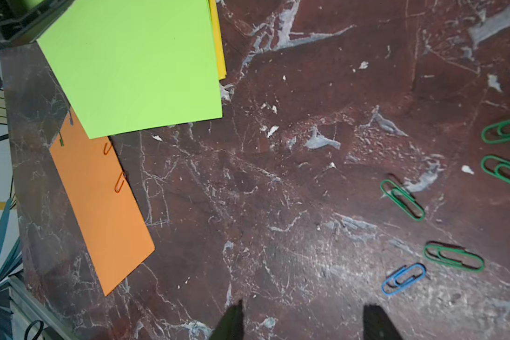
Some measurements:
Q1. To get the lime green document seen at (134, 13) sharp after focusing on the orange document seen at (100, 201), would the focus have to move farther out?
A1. no

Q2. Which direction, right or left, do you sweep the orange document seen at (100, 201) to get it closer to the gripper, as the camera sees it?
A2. right

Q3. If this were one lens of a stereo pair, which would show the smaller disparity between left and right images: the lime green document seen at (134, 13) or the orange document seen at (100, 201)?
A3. the orange document

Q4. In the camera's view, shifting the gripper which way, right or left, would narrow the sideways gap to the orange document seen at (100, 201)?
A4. left

